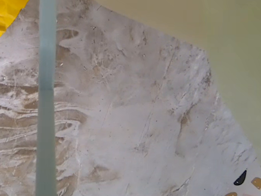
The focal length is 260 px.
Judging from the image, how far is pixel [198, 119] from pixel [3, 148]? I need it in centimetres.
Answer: 29.4 cm or so.
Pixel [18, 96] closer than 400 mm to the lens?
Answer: Yes.
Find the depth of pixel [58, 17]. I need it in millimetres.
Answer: 213 mm or so.
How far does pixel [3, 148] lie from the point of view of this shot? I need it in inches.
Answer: The depth is 9.1 in.
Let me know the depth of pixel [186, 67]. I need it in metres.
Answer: Roughly 0.365 m from the viewpoint.
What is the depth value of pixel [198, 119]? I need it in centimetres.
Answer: Somewhere near 43.5 cm.
